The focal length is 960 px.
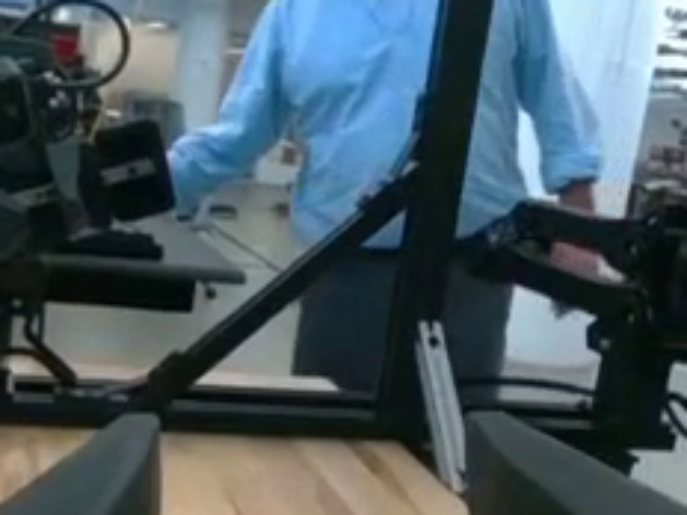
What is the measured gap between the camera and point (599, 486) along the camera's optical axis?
86mm

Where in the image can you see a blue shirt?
[383, 42]

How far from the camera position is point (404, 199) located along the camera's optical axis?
2.372 feet

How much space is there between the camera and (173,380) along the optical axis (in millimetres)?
672

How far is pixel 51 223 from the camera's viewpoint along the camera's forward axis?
0.550 metres

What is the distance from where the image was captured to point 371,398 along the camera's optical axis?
74.3cm

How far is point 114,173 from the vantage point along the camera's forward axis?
561mm

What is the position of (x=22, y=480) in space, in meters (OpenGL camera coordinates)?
(-0.179, -0.124, -0.512)

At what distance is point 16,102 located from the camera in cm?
52.1

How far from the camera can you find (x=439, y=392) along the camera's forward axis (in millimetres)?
719
